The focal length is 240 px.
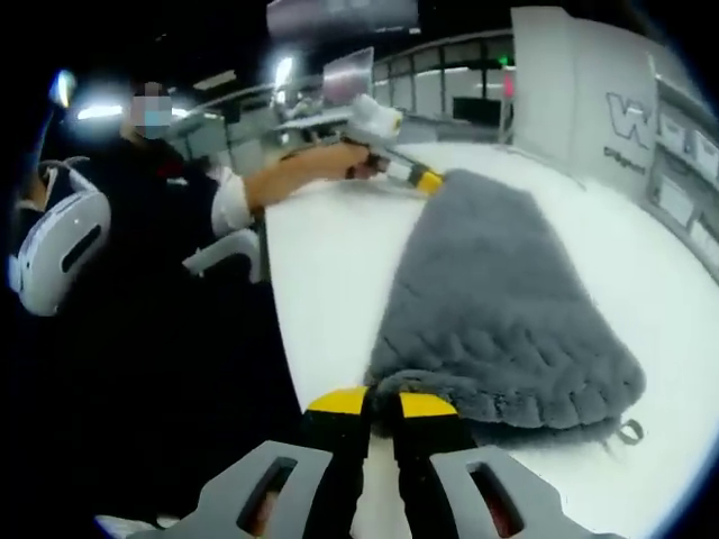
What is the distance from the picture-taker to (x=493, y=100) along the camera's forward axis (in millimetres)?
2290

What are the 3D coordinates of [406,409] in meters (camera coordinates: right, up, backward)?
(0.014, -0.052, -0.086)

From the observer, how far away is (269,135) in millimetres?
3855

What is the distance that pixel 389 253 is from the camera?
245 millimetres

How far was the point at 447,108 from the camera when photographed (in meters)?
3.509

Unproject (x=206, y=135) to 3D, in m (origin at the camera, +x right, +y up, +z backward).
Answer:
(-3.369, 2.927, -3.261)

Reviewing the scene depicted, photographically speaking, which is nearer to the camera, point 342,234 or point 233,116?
point 342,234

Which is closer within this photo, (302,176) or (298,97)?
(302,176)

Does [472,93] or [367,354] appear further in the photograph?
[472,93]

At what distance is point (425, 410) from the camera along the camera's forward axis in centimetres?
8.3

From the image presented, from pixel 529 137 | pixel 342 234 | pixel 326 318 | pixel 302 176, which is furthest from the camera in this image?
pixel 529 137

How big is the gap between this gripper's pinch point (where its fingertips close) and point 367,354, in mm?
32

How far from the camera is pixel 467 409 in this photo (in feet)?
0.325

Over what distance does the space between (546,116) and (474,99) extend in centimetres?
131.2

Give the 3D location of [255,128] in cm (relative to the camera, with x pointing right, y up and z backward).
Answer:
(-236.1, 305.3, -366.4)

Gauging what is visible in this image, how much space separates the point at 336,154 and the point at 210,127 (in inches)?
203.38

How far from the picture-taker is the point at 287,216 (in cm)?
33.9

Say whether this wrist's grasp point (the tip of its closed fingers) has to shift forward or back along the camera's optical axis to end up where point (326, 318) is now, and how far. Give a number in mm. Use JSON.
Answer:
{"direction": "forward", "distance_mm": 56}

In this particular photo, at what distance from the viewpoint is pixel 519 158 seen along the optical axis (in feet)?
2.247

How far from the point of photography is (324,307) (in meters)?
0.192

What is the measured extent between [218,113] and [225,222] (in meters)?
5.058

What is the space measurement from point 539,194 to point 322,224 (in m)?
0.441

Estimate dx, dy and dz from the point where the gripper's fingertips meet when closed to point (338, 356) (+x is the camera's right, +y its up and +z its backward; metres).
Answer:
(-0.034, 0.003, -0.028)

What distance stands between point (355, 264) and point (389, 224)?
90 millimetres

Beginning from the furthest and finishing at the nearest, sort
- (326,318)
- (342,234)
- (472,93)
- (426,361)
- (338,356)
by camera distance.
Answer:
(472,93)
(342,234)
(326,318)
(338,356)
(426,361)

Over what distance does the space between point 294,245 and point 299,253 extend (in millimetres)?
20

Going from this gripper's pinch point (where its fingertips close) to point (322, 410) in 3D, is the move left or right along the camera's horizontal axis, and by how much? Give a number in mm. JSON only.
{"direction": "left", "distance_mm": 31}
